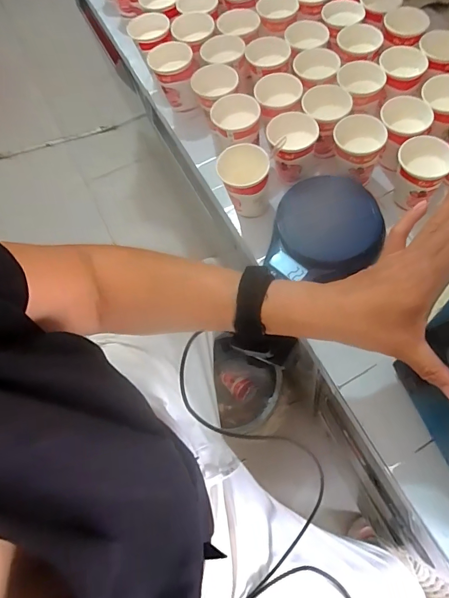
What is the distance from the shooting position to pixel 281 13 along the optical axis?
0.632 m

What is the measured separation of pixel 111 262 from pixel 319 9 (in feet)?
1.876

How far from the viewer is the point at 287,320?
13.35 inches

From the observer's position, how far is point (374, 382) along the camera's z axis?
1.444 ft

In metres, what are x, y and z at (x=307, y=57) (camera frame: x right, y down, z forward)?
(0.132, -0.367, 0.571)

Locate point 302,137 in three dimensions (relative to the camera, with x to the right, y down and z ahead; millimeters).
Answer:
(114, -223, 524)

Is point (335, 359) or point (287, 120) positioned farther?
point (287, 120)

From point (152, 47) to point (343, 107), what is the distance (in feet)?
1.124

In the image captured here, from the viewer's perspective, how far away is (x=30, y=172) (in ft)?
6.462

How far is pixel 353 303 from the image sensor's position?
320 mm

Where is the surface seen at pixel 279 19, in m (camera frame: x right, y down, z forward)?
(0.100, -0.466, 0.633)

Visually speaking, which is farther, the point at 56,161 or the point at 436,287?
the point at 56,161

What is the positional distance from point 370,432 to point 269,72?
51.1 cm

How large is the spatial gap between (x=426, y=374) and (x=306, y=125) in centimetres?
37.2

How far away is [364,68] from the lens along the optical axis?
1.767 feet

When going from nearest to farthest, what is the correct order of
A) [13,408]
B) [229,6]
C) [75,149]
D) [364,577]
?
1. [13,408]
2. [364,577]
3. [229,6]
4. [75,149]

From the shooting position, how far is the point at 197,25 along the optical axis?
64.2cm

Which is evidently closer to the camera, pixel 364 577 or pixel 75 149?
pixel 364 577

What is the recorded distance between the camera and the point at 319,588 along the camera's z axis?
55.3 centimetres

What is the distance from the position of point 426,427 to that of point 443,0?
30.76 inches

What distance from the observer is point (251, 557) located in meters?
0.515

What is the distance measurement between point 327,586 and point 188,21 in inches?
34.99

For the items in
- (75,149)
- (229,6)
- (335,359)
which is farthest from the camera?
(75,149)
